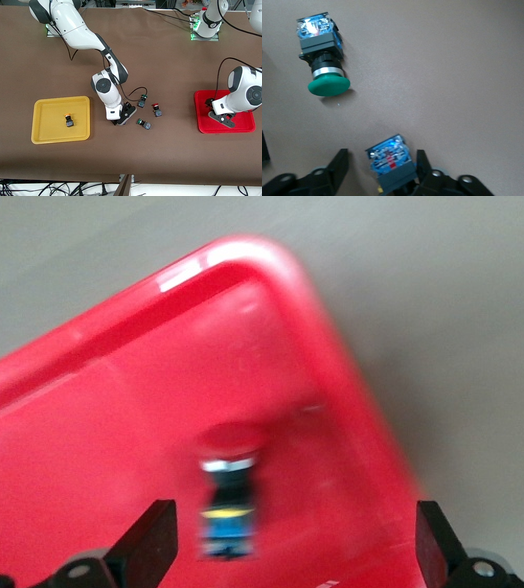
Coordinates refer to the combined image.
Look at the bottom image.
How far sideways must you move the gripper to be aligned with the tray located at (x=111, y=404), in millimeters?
121 millimeters left.

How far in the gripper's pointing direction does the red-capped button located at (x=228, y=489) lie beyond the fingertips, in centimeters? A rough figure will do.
8 centimeters.

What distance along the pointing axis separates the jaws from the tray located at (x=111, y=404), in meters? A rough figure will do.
0.09 meters.

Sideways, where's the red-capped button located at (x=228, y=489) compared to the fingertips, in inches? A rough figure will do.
2 inches left.

